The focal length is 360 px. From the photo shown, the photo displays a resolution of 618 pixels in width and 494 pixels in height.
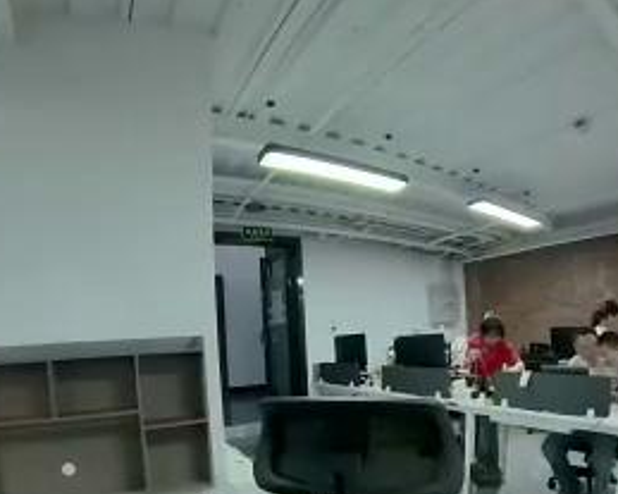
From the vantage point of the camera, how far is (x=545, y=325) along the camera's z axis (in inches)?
176.14

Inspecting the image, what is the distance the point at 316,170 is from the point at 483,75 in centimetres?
130.9

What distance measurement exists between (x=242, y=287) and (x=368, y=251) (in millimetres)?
1928

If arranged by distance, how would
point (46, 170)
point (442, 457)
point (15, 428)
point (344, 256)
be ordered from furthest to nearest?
1. point (344, 256)
2. point (46, 170)
3. point (15, 428)
4. point (442, 457)

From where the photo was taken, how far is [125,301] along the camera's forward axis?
134.1 centimetres

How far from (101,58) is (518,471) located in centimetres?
424.2

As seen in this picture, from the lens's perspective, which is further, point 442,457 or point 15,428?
point 15,428

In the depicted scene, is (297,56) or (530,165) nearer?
(297,56)

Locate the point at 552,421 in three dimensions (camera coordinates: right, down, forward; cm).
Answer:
(155.6, 96.8, 184.8)

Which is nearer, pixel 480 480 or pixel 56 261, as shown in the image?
pixel 56 261

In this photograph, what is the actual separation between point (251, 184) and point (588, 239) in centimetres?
410.2

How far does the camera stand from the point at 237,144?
279.1 cm

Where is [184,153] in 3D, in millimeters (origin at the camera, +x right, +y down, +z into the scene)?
(-554, -445, 1658)

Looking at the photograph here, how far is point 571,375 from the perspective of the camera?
187.3 cm

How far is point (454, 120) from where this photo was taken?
292.5 cm

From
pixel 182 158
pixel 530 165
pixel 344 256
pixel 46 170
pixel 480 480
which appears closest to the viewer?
pixel 46 170

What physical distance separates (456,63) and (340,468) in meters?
2.551

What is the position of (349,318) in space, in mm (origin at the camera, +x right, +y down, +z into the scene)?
(575, 973, 4972)

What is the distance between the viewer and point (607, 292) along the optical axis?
3.798 metres

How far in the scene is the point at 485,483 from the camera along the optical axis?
2.023 metres

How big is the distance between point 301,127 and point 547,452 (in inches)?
123.65

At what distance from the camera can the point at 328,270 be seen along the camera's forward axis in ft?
16.493

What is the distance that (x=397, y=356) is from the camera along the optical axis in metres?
3.360
